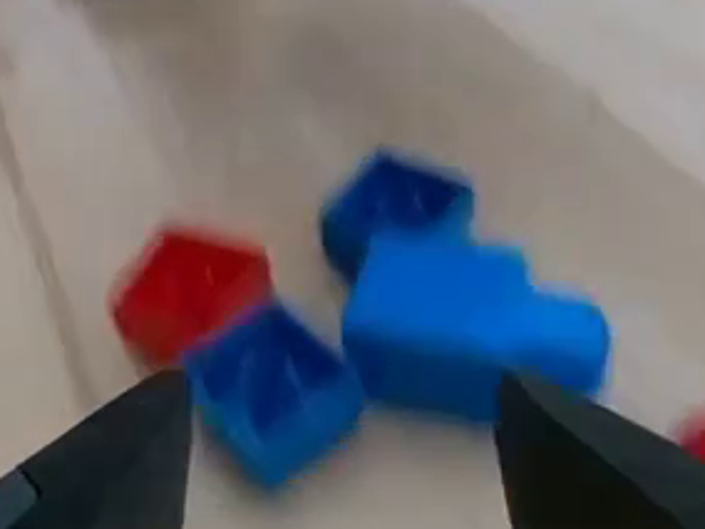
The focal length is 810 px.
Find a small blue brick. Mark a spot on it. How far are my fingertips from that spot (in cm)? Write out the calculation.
Where the fingertips would meet: pixel (346, 397), depth: about 10.9 cm
Small blue brick: pixel (274, 388), depth: about 18.7 cm
Forward = object depth - fingertip depth = 18.7 - 10.9 = 7.8 cm
Right of the fingertips: about -0.9 cm
Down from the fingertips: about 1.1 cm
Straight-line distance = sqrt(forward^2 + right^2 + down^2) = sqrt(7.8^2 + (-0.9)^2 + 1.1^2) = 7.9 cm
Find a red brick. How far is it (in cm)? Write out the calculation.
Pixel: (192, 289)
Opposite edges: (116, 331), (246, 244)
Size in the image = sqrt((246 - 116)^2 + (331 - 244)^2) = 156 px
Actual size: about 4.2 cm
Depth = focal length * actual size / size in the image = 810 * 4.2 / 156 = 21.8 cm
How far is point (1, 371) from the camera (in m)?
0.227
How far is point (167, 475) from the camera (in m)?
0.089
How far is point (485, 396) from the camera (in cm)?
18.6
